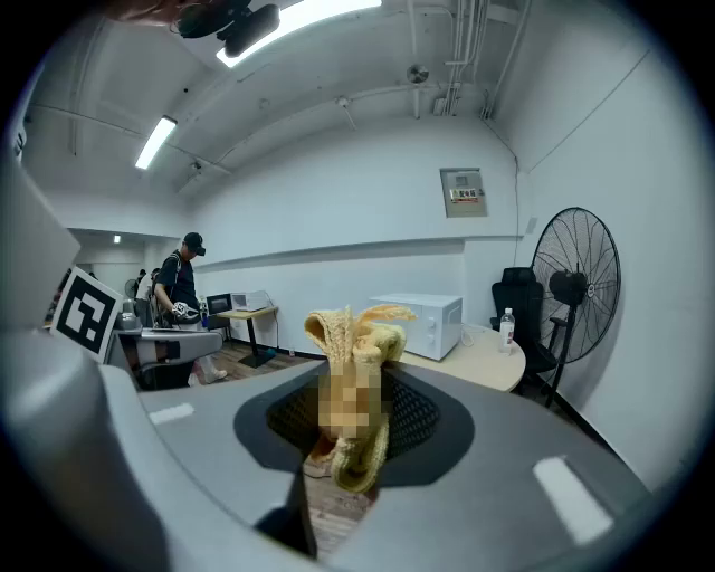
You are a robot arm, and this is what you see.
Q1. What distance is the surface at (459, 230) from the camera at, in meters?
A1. 1.53

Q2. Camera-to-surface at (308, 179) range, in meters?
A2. 2.00

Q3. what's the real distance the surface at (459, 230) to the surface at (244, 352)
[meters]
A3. 3.47

